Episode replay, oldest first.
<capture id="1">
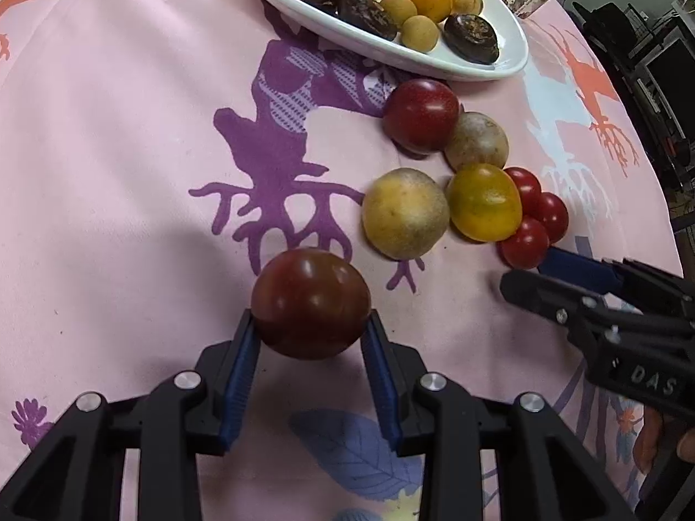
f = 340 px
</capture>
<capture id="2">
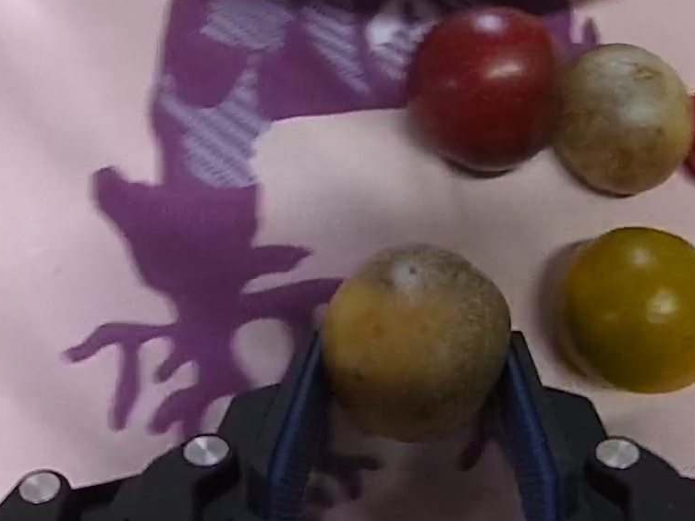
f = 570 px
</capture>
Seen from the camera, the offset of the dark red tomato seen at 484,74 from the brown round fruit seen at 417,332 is 1.5cm right, 5.3cm up and 2.0cm forward.
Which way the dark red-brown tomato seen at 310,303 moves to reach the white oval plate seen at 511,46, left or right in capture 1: right.
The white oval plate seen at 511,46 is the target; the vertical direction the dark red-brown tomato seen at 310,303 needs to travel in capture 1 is up.
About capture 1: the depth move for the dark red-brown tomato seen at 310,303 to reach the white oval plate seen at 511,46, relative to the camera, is farther
